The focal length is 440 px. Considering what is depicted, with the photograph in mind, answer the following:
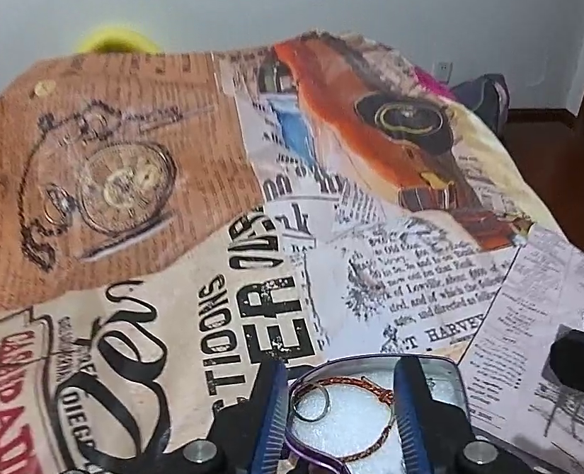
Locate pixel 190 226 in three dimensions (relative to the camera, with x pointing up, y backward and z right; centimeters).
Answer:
(1.2, -45.7, -10.9)

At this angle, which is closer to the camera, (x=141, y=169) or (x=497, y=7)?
(x=141, y=169)

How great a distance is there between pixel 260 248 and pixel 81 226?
0.842ft

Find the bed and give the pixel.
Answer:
(172, 315)

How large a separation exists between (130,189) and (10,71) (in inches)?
41.29

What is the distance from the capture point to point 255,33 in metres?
1.317

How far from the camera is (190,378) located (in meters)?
0.245

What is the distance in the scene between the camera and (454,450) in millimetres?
74

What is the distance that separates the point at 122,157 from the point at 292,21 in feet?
3.362

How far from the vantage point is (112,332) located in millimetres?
292

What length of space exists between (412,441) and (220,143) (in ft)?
1.559

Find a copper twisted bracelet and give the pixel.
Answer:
(362, 420)

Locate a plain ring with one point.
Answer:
[310, 407]

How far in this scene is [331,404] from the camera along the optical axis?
0.219m

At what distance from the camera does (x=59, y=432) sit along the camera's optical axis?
0.723 ft

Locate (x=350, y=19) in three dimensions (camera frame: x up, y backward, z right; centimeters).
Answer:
(75.7, -136.7, 18.5)

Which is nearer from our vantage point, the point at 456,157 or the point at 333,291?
the point at 333,291

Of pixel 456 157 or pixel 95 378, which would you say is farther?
pixel 456 157

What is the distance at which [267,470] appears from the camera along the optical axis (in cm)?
8.1

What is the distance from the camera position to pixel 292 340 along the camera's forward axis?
273mm
